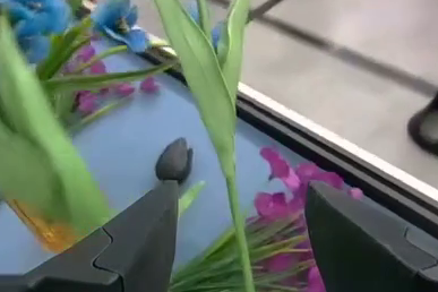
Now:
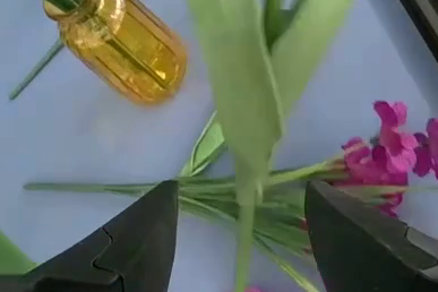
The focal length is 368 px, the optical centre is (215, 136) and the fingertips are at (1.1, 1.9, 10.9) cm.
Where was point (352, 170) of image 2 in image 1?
[265, 215]
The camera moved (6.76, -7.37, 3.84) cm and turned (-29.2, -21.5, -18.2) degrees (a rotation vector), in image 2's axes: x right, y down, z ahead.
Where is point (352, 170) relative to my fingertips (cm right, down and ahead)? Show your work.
In image 1: (265, 215)
Lens distortion: small
Without the rotation = (265, 215) rotated by (29.2, 21.5, 18.2) degrees = (423, 61)
Parallax in y = 61 − 170 = -109 px
Pixels from centre = 61 − 136 = -75 px
Depth = (focal length × move down − pixels from centre × move ahead) ÷ parallax = (368 × (-7.37) − (-75) × 3.84) ÷ (-109) = (-2712.16 − (-288)) ÷ (-109) = -2424.16 ÷ (-109) = 22.2 cm
Right of the camera = (x − centre x) × depth ÷ focal length = (352 − 215) × 22.2 ÷ 368 = 8.3 cm
Down from the camera = (y − centre y) × depth ÷ focal length = (170 − 136) × 22.2 ÷ 368 = 2.1 cm
From the fingertips = (right, down, depth) − fingertips = (8.3, 2.1, 22.2) − (1.1, 1.9, 10.9) = (7.2, 0.2, 11.3) cm
Between the fingers? no
